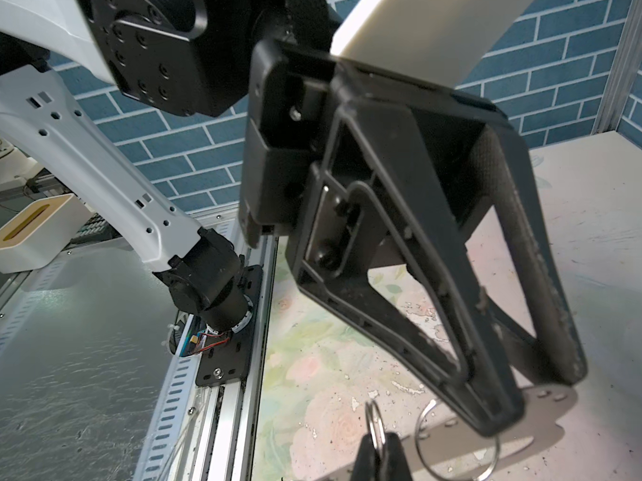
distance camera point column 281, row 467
Roughly 35.1cm from the viewpoint.
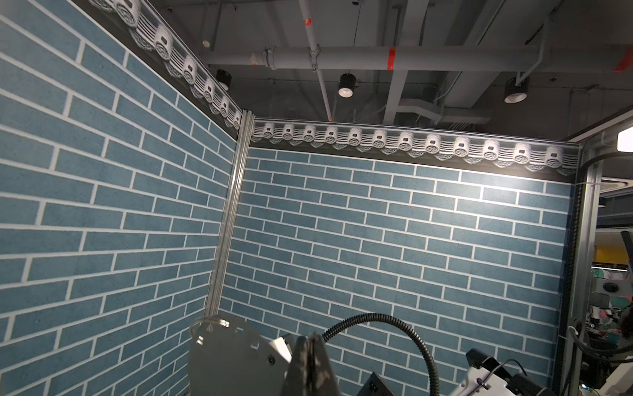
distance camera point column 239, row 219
Roughly 81.9cm from the viewpoint.
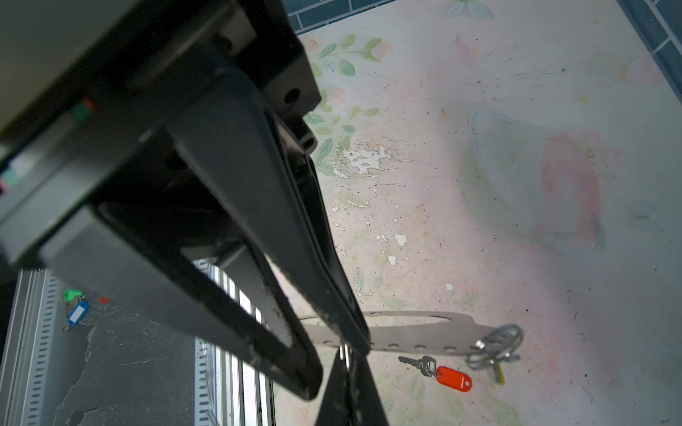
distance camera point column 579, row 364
Roughly 32.1cm from the viewpoint.
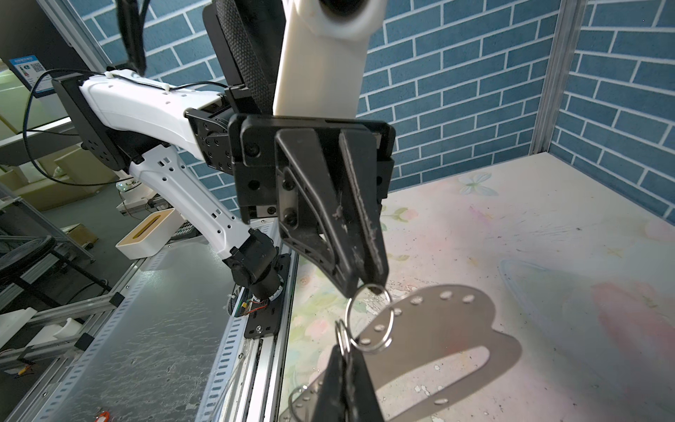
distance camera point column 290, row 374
Roughly 39.9cm from the viewpoint.
